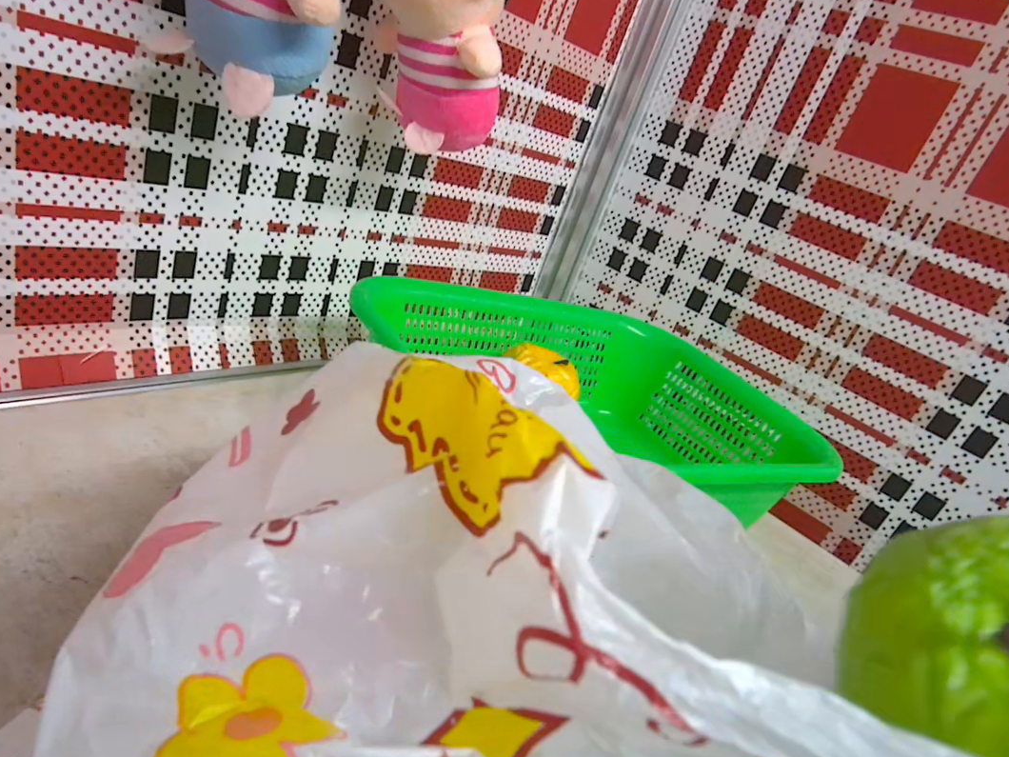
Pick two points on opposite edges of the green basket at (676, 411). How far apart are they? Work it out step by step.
Physical size ~ 35.1 cm
Edge pixels: (403, 278), (817, 483)
Size in pixels = sqrt((817 - 403)**2 + (483 - 278)**2) = 462 px
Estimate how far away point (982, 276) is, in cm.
55.8
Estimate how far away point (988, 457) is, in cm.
57.6
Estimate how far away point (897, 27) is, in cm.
56.9
